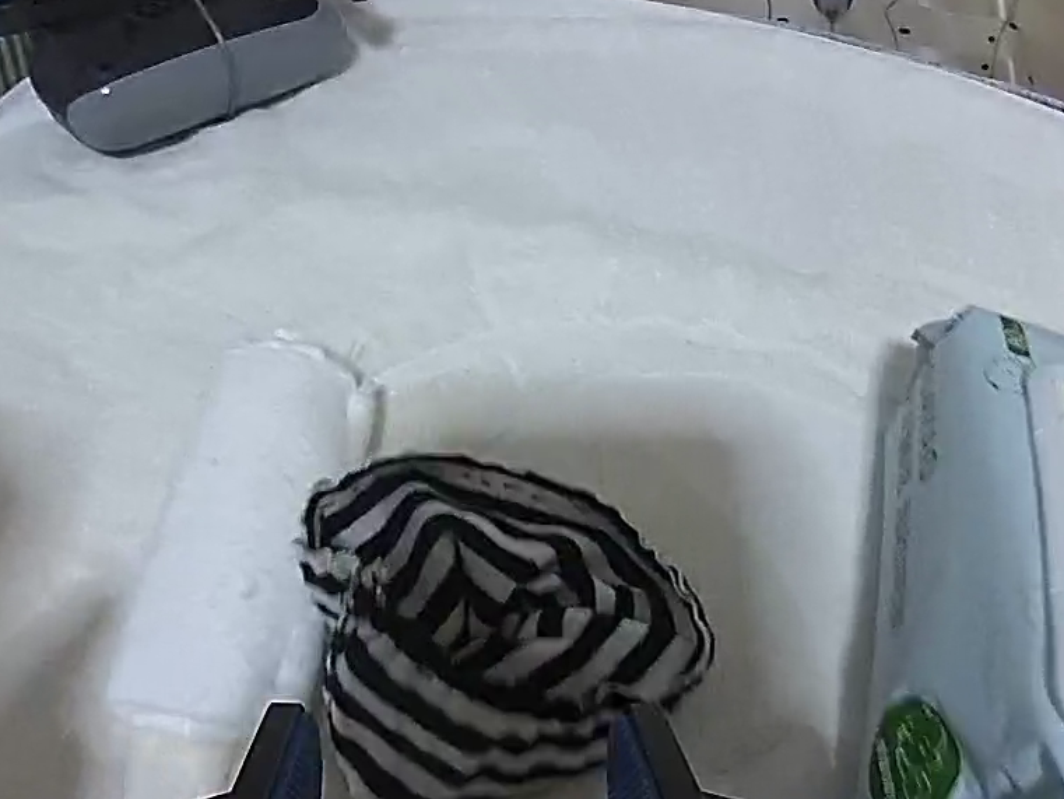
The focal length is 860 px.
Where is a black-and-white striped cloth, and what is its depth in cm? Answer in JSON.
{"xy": [497, 606], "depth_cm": 16.2}
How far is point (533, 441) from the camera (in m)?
0.221
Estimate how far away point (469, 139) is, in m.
0.307
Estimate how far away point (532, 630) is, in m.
0.160
